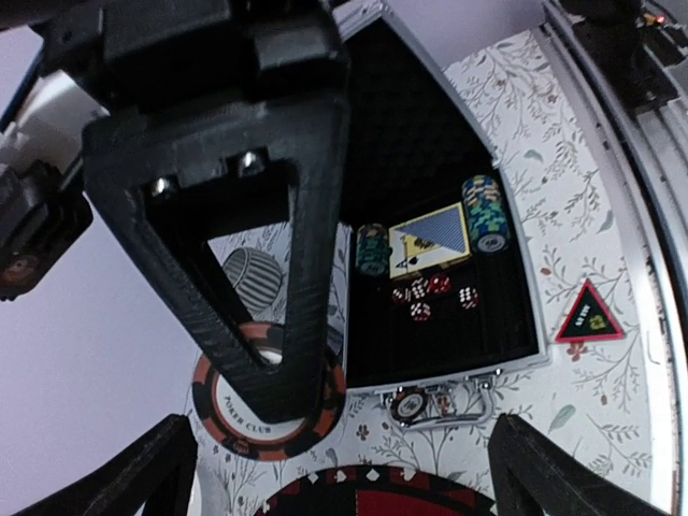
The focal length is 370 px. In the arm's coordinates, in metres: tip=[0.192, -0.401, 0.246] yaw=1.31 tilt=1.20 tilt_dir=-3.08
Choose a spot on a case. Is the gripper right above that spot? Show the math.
Case: at (416, 140)
Where the gripper would land: (342, 438)
Offset right in the image ≈ -0.006 m (measured parallel to the ground, though from here the point appears right of the landing spot)
Offset up in the image ≈ 0.273 m
Image right, in the arm's axes = (cos(yaw), sin(yaw)) = (cos(1.31), sin(1.31)) = (0.258, 0.966)
Image up, in the arm's axes = (-sin(yaw), cos(yaw)) = (-0.966, 0.258)
Move = offset right × image right + offset up × image up = -0.006 × (0.258, 0.966) + 0.273 × (-0.966, 0.258) = (-0.265, 0.065) m
Goal = tip + move = (0.192, -0.401) + (-0.265, 0.065) = (-0.073, -0.336) m
Distance to move = √((-0.265)² + 0.065²) = 0.273 m
Lined up (within 0.02 m)? 0.273 ≥ 0.02, so no
